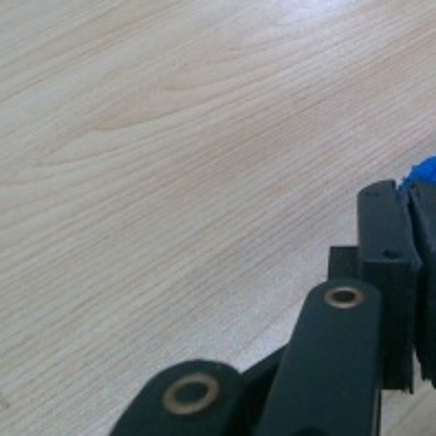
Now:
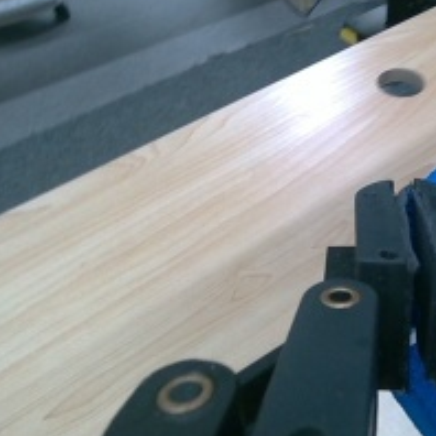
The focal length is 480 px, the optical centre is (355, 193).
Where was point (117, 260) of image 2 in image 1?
out of view
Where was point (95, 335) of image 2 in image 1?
out of view
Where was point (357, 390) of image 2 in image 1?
on the gripper
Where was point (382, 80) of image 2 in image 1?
out of view
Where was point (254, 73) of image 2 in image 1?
out of view
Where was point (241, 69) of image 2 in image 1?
out of view
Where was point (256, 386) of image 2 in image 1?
on the gripper
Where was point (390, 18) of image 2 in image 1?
out of view
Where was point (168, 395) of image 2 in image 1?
on the gripper
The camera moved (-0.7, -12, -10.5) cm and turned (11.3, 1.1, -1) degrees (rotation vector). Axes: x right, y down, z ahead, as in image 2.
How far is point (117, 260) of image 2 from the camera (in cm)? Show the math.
In image 1: out of view, so can't triangulate
Depth by eye ≈ 35.2 cm
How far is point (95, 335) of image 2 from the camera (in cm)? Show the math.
In image 1: out of view, so can't triangulate
Depth by eye ≈ 31.4 cm
